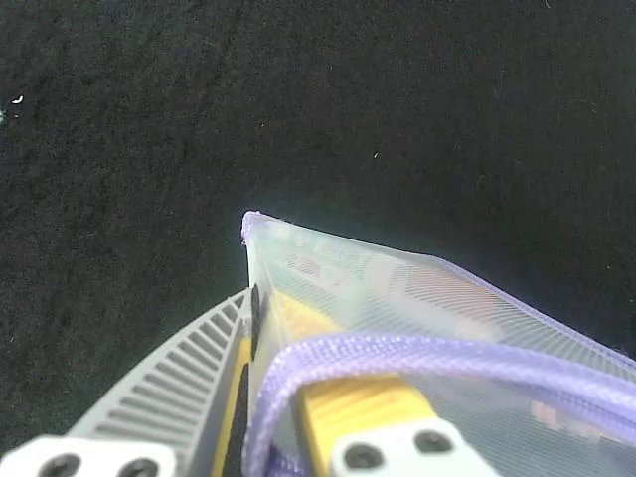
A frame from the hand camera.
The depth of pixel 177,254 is 27.6 centimeters.
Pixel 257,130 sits 29.2 centimeters from the camera.
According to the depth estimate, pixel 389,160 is 29.9 centimeters from the camera.
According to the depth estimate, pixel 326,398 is 8.9 centimeters from the camera.
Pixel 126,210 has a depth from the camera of 27.6 centimeters.
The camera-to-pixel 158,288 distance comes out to 27.2 centimeters.
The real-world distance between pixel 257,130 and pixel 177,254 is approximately 9.5 centimeters.
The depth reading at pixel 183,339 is 11.0 centimeters.
